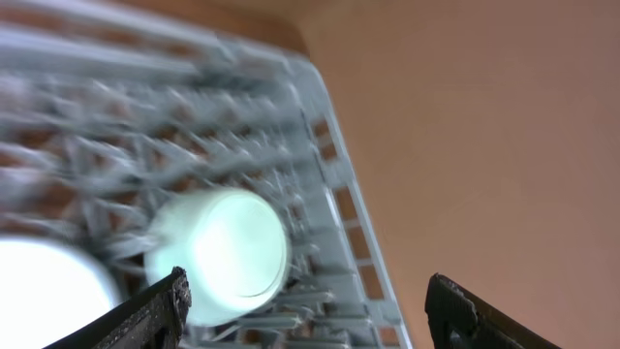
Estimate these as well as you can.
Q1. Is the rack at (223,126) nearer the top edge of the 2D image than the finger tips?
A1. Yes

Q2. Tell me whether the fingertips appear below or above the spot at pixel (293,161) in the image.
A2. Below

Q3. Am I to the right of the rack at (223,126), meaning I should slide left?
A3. Yes

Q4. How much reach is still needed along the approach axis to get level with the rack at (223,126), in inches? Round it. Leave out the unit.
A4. 11

